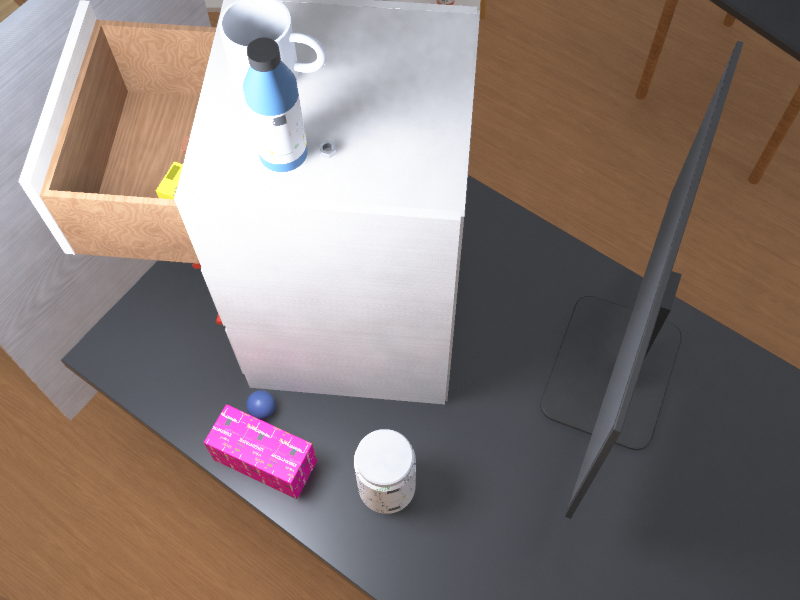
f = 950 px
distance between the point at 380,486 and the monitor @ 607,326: 0.46 metres
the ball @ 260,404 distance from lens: 1.39 metres
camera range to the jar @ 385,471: 1.24 metres
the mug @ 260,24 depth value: 1.04 metres
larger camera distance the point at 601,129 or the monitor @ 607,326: The point at 601,129
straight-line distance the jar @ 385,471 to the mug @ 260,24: 0.58 metres
